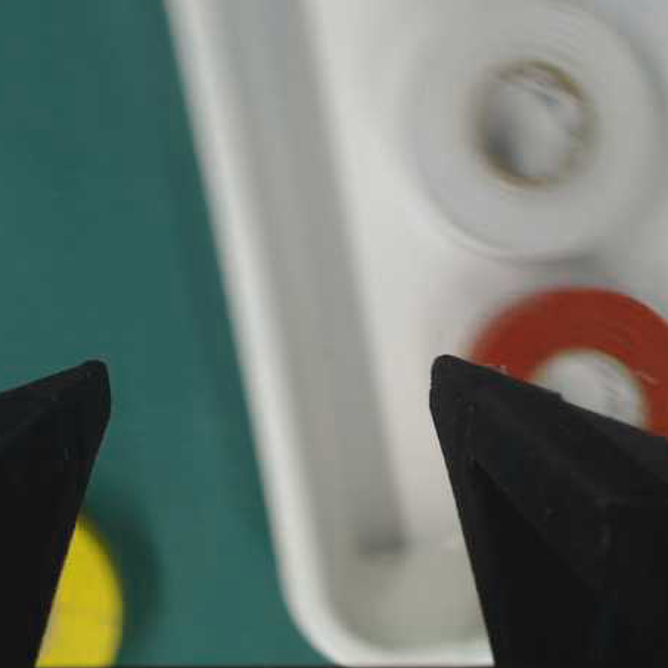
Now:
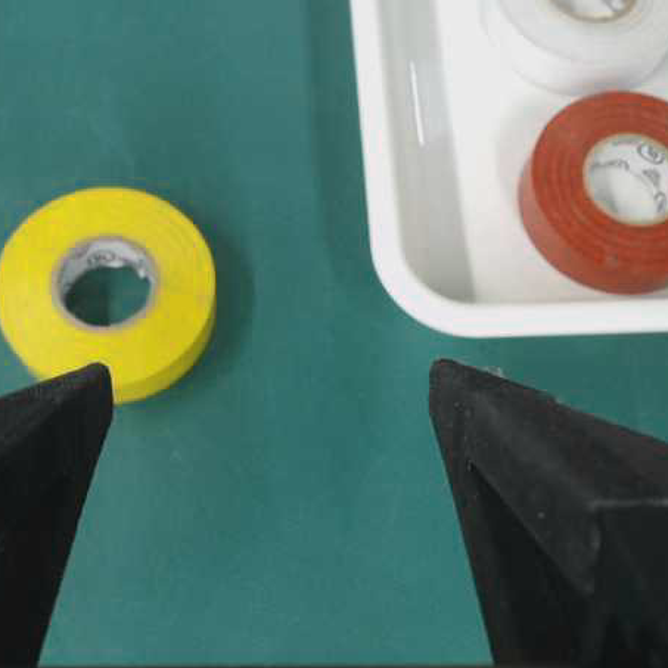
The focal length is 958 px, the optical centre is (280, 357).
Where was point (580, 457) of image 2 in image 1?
on the gripper
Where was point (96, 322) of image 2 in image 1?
out of view
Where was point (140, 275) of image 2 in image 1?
hidden
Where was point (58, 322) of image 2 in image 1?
out of view
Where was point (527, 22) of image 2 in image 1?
[455, 201]
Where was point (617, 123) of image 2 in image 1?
[567, 333]
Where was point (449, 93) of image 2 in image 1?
[362, 275]
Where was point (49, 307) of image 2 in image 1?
out of view
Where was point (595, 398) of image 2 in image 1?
hidden
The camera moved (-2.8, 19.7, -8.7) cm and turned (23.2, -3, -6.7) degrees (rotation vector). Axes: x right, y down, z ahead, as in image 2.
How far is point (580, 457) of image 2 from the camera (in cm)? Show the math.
Match in image 1: it moves with the camera, so can't triangulate
Depth by eye ≈ 10.3 cm
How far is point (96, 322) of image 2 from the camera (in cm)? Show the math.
Match in image 1: out of view, so can't triangulate
Depth by eye ≈ 33.1 cm
